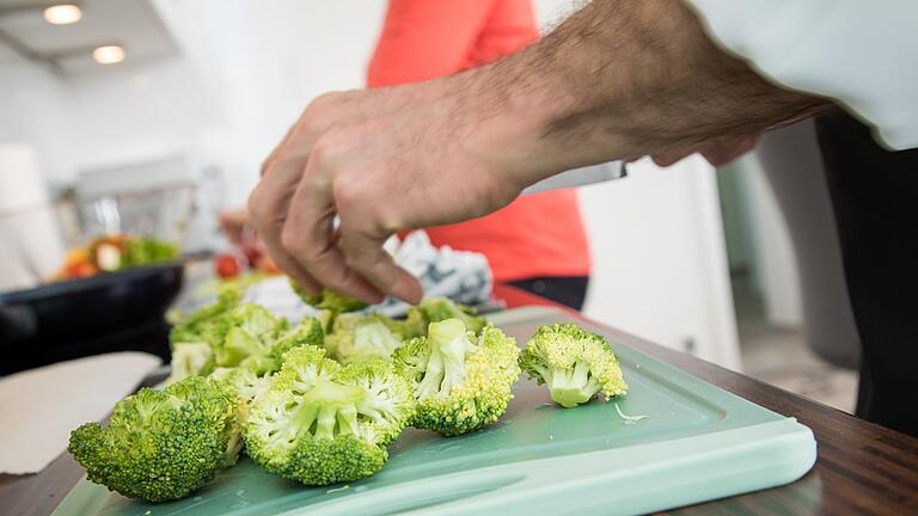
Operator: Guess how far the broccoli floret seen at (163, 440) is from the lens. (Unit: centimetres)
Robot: approx. 46.9 centimetres
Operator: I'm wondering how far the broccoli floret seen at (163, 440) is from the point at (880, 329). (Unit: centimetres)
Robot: approx. 35.7 centimetres
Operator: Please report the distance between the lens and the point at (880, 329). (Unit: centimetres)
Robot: approx. 63.4 centimetres
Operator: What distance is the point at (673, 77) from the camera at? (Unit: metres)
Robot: approx. 0.469 metres
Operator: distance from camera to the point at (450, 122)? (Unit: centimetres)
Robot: approx. 52.7 centimetres
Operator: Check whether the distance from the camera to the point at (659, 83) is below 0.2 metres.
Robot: no
